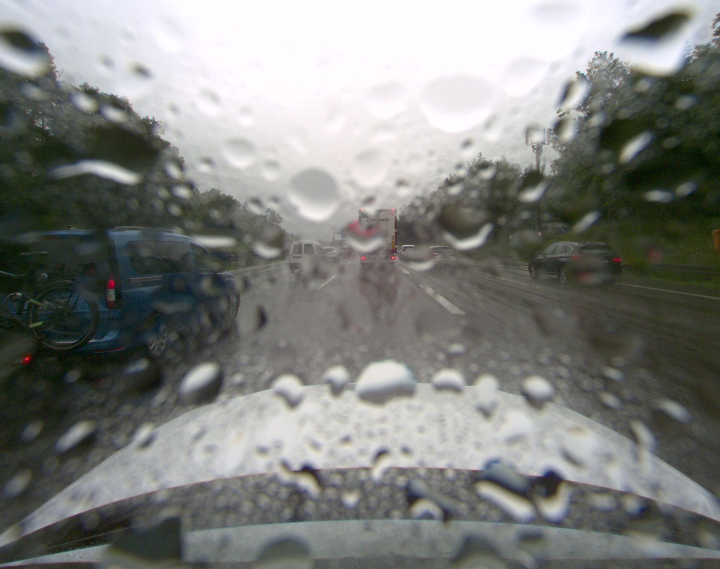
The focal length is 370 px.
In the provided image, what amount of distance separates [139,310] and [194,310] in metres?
1.63

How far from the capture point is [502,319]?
7501 mm

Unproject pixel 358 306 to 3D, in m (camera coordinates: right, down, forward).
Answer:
(-0.01, 1.34, 25.27)

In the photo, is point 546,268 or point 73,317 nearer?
point 73,317

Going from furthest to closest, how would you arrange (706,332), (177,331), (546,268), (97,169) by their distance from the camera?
(97,169), (546,268), (706,332), (177,331)

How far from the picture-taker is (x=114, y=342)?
14.1 ft

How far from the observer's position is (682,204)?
2866 centimetres

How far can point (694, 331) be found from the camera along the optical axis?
6.15 m

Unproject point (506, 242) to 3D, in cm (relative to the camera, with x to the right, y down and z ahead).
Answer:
(2181, -633, 5394)

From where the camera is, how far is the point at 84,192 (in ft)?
181

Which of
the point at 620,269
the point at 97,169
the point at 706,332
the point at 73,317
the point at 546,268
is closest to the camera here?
the point at 73,317

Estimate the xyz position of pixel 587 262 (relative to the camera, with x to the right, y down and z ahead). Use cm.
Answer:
(761, -74, 1210)

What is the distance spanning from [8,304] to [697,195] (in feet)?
131

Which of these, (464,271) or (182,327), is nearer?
(182,327)

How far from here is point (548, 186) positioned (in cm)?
7275

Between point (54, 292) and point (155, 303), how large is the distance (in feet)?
4.06

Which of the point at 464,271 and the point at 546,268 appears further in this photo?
the point at 464,271

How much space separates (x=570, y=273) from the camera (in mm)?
12877

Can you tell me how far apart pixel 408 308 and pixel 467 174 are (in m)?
57.9

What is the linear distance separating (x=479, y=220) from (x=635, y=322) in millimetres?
53151

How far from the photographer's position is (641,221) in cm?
2514

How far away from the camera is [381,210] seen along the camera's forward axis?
24693mm

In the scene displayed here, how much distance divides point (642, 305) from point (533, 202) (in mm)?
65974
